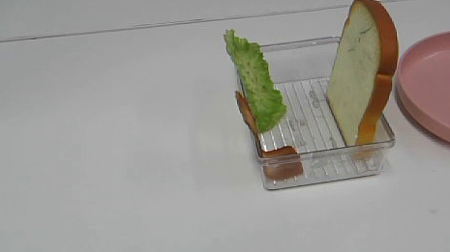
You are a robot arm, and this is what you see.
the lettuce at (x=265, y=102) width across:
29 mm
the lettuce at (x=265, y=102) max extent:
100 mm
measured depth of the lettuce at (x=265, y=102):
503 mm
